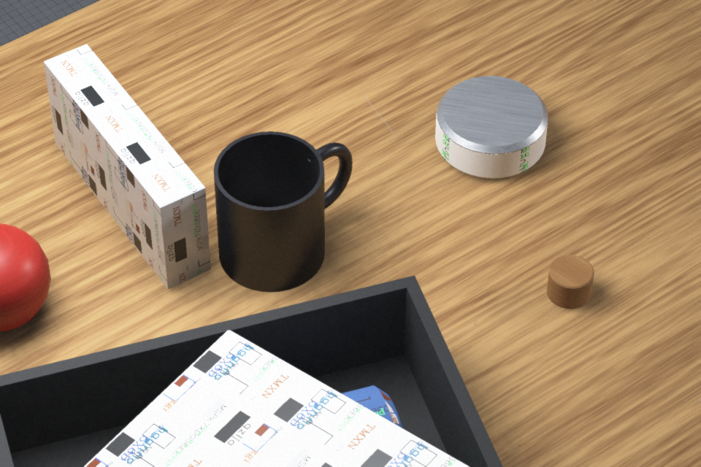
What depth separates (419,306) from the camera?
4.471 ft

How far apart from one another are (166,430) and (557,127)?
46.9cm

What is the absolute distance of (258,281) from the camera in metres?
1.463

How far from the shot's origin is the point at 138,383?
135.8 centimetres

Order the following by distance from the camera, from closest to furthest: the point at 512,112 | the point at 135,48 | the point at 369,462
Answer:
the point at 369,462 < the point at 512,112 < the point at 135,48

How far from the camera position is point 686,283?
147.8 cm

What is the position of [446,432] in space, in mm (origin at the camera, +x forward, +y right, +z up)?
(1359, 64, -133)

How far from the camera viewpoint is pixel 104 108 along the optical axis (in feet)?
4.834

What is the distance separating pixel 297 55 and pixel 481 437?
46.3 centimetres

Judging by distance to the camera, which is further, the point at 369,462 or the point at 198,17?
the point at 198,17

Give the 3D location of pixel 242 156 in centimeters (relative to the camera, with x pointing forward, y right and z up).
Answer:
(146.5, -7.8, 5.5)

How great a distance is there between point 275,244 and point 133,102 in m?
0.154

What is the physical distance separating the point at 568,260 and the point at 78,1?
162.0cm

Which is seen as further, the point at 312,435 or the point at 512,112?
the point at 512,112

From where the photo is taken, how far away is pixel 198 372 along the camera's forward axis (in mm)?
1297

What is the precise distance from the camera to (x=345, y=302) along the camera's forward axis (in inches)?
53.75

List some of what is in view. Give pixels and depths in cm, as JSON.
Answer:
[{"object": "box", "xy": [128, 166], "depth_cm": 143.4}, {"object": "cylinder", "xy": [569, 282], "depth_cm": 144.6}]

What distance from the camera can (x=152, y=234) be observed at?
144.9cm
